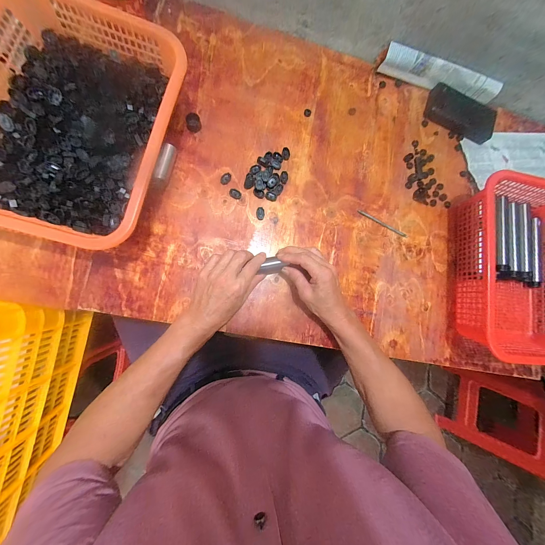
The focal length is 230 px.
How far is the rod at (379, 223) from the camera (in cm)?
46.0
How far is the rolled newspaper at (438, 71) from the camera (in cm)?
48.2
